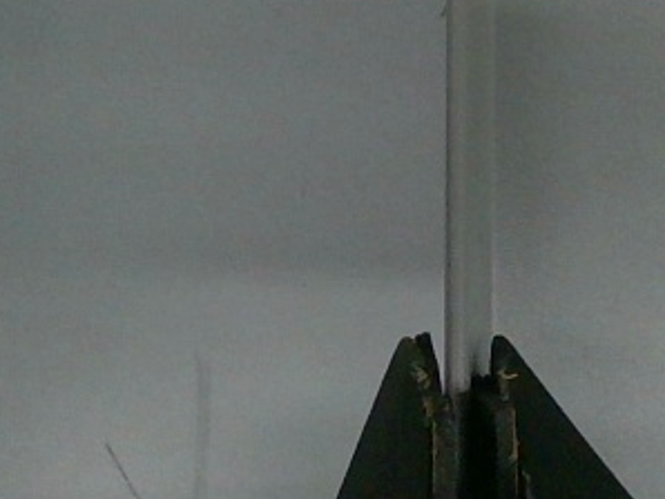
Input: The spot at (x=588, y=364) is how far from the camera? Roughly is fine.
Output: Maybe 105 millimeters.
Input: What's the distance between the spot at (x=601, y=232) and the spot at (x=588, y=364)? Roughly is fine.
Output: roughly 17 millimeters
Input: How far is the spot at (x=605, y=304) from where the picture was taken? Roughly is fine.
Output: Close to 107 millimeters.
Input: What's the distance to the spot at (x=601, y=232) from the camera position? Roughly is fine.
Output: Looks like 111 millimeters.
